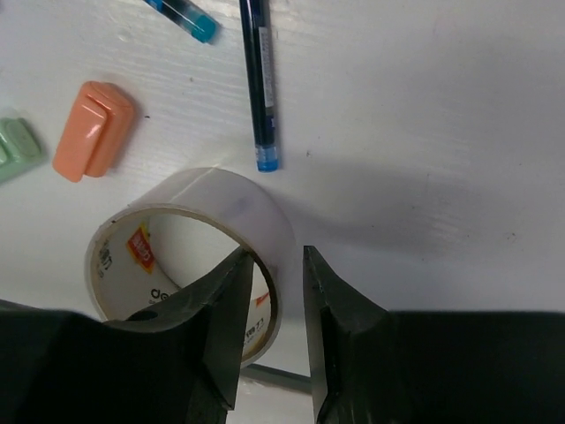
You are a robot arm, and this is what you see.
Comparing how far the spot at pixel column 388, row 287 and the spot at pixel column 173, row 184 are from the camera, the farther is the spot at pixel column 388, row 287.
The spot at pixel column 475, row 254 is at a depth of 16.3 cm.
The spot at pixel column 7, row 162 sits 16.2 cm from the camera.
